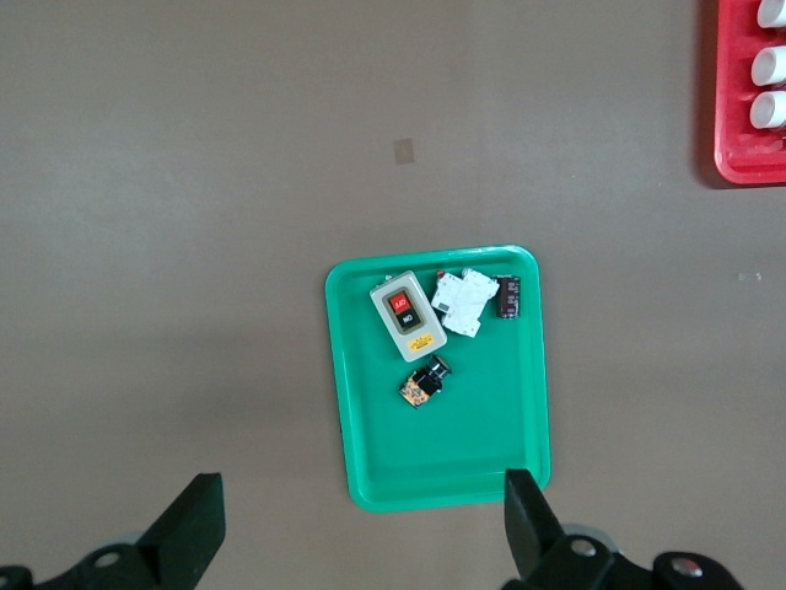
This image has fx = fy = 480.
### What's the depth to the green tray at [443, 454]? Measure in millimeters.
The z-distance from the camera to the green tray at [443, 454] is 637 millimeters.

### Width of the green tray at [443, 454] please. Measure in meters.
The real width of the green tray at [443, 454] is roughly 0.266 meters.

